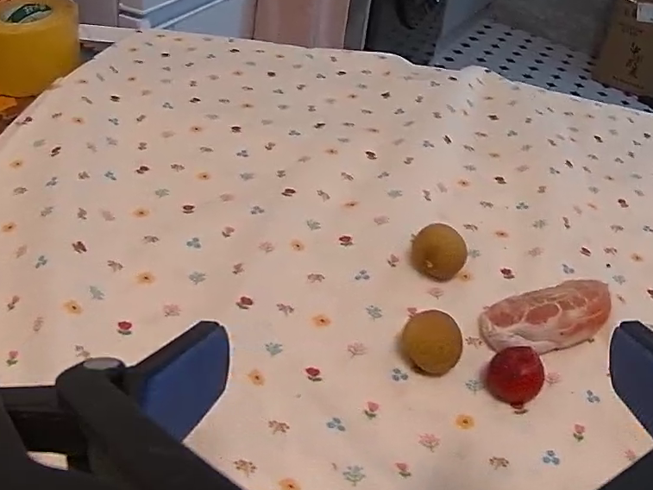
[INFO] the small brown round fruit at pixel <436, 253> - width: 1.1 inches.
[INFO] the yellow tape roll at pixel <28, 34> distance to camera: 14.5 inches.
